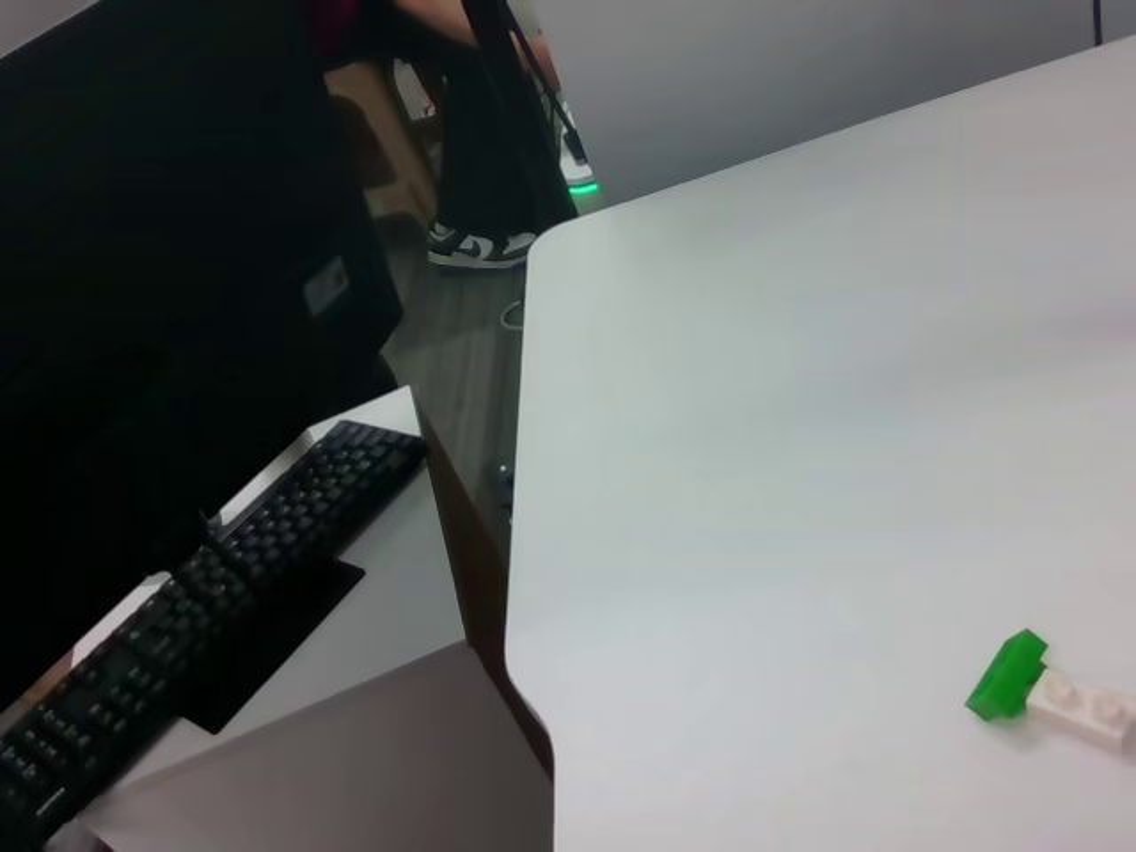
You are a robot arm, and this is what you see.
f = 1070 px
To push the black keyboard near (68, 746) aside, should the gripper travel along the right or left part of the frame?
left

To keep a napkin apart from the black keyboard near (68, 746), which side of the photo, right or left, should it be placed on?
right

Would the test x < width / 2 evaluate to true for the green block near (1000, 696)?
no

